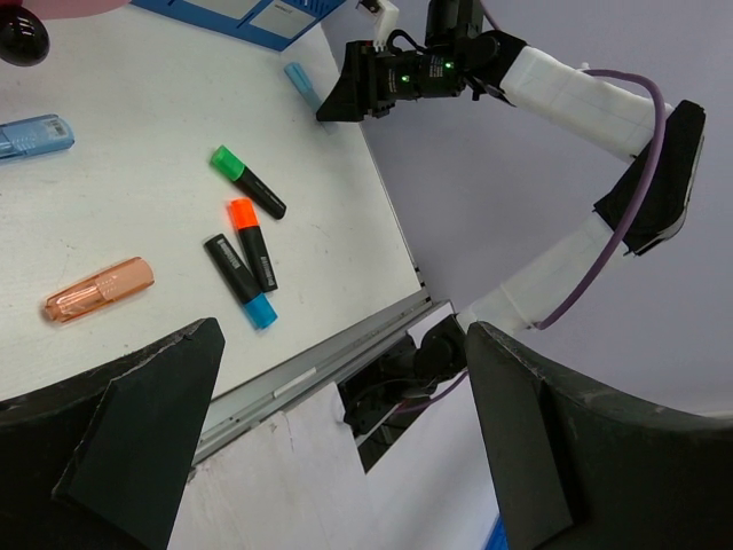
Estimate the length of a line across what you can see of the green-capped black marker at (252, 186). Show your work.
Real size ≈ 10.3 cm
Opposite edges: (215, 153), (283, 214)
Size in pixels = sqrt((283 - 215)^2 + (214 - 153)^2) = 91 px
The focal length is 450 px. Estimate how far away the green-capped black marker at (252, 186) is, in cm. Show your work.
Depth = focal length * real size / size in pixels = 450 * 10.3 / 91 = 50.9 cm
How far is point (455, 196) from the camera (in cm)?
80.8
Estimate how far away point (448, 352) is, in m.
0.531
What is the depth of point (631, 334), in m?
0.715
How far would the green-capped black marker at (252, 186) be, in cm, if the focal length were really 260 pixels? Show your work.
Depth = focal length * real size / size in pixels = 260 * 10.3 / 91 = 29.4 cm
